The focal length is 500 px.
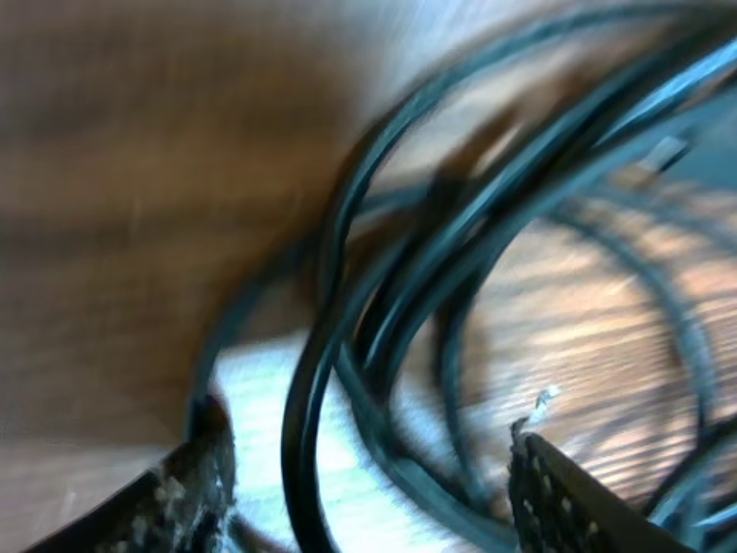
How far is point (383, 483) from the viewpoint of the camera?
109 millimetres

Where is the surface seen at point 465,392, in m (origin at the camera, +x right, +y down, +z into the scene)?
(0.020, 0.024, 0.103)

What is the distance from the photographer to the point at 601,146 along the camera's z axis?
0.279 feet

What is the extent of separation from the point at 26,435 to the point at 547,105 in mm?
106

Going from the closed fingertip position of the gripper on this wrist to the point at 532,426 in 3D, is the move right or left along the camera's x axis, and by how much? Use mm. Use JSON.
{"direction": "right", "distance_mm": 35}

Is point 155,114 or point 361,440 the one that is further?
point 361,440

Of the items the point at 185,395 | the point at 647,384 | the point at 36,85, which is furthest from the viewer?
the point at 647,384

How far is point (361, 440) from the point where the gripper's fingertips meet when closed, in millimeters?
8

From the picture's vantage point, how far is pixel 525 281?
0.311ft

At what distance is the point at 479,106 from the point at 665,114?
3.5 centimetres

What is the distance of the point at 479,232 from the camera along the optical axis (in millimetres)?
89

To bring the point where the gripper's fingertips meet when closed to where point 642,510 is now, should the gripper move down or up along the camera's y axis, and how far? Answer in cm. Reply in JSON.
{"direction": "down", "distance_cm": 2.9}

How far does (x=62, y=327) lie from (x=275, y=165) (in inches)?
1.72

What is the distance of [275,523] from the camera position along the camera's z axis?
0.107 m

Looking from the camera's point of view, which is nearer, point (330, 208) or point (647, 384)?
point (330, 208)

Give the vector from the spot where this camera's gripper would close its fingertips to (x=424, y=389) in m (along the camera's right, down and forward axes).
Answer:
(0.010, -0.011, 0.005)

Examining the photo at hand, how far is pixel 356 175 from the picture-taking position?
0.264 feet

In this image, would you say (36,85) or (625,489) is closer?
(36,85)

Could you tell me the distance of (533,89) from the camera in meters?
0.080

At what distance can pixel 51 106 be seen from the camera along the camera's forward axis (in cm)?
6.9

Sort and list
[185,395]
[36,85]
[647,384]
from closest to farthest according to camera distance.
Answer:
[36,85] → [185,395] → [647,384]

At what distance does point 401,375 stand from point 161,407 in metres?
0.045

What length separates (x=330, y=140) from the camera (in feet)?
0.254

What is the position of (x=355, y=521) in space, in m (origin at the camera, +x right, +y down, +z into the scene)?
(-0.003, 0.055, 0.112)

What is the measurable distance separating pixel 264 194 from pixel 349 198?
0.044ft

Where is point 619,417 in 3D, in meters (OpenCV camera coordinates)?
(0.059, 0.033, 0.115)
